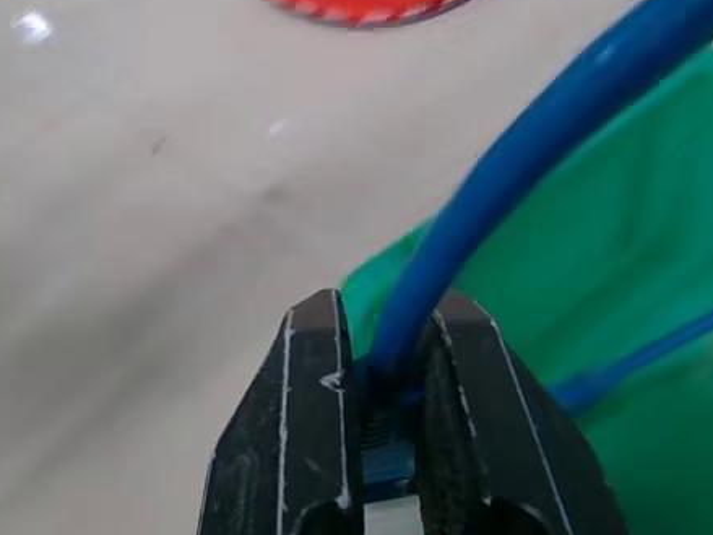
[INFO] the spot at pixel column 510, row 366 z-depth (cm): 7.4
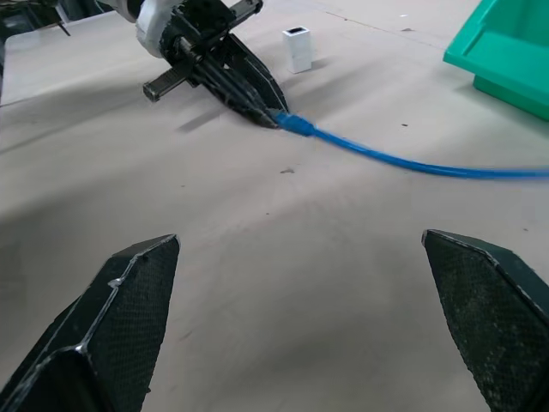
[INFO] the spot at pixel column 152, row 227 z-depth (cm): 18.4
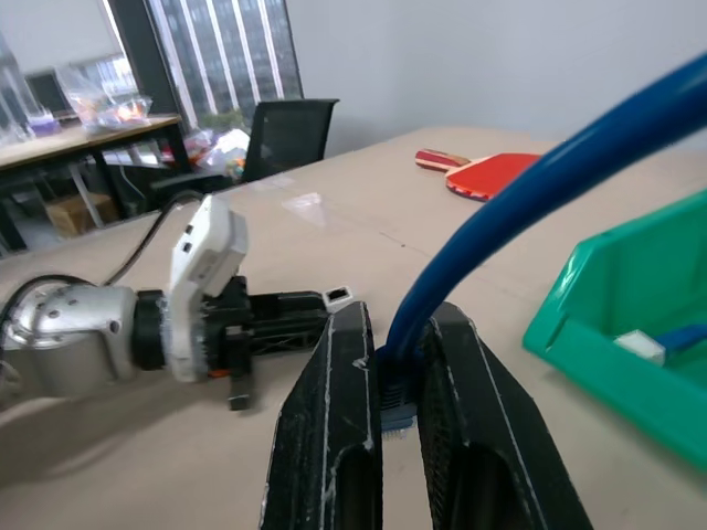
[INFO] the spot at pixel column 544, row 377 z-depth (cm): 23.3
